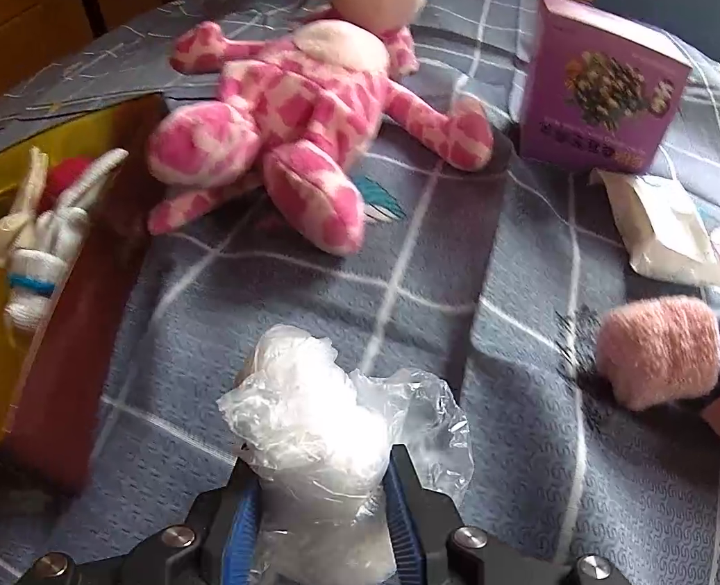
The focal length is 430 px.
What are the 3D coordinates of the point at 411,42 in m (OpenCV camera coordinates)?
(0.049, -0.222, 0.330)

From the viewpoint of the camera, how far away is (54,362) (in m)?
0.136

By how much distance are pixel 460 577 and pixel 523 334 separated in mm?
136

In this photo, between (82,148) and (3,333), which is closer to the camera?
(3,333)

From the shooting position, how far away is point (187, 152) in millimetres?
170

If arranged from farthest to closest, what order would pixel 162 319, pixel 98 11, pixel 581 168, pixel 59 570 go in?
pixel 98 11 > pixel 581 168 > pixel 162 319 > pixel 59 570

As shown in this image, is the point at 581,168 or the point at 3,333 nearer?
the point at 3,333

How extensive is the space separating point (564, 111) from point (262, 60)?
0.193 metres

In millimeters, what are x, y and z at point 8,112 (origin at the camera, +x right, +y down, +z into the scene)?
(-600, -347, 511)

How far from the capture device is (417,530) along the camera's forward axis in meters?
0.075

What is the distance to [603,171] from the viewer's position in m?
0.257

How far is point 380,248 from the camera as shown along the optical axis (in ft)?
0.736

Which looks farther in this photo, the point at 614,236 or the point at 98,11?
the point at 98,11

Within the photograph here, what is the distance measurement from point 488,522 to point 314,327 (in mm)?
113

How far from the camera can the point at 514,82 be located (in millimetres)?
397

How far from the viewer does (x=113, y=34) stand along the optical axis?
650 mm

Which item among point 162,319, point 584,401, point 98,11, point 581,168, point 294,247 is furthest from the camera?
point 98,11

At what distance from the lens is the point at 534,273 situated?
209 mm

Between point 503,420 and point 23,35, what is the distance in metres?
1.273

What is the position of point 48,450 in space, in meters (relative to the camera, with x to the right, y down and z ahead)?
(-0.120, 0.058, 0.124)

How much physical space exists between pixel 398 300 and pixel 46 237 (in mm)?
183

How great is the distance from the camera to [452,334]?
19.2 centimetres

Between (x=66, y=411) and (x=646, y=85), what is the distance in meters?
0.363
